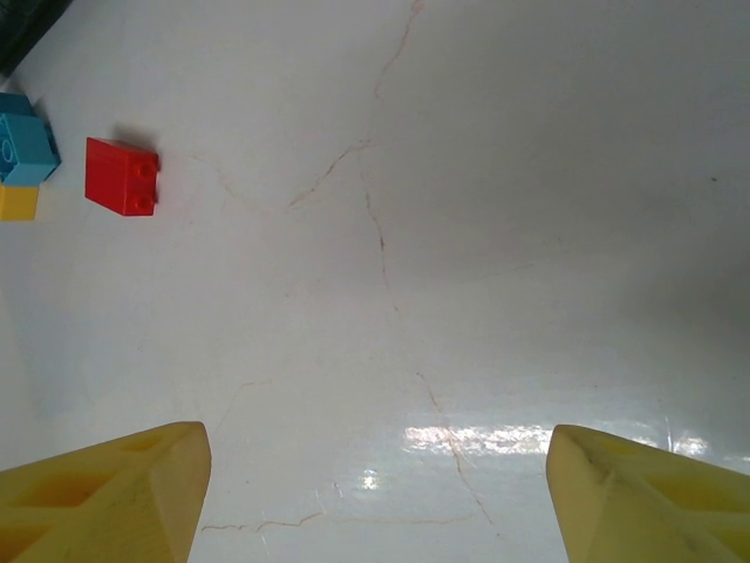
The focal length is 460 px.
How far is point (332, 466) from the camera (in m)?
0.19
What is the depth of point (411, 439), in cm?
16.7
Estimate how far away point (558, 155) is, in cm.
12.6
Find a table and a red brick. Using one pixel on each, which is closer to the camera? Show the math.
Table: at (469, 235), depth ≈ 14.4 cm
Red brick: at (122, 176), depth ≈ 21.8 cm
Comparison: 14.4 < 21.8
Closer to the camera: table
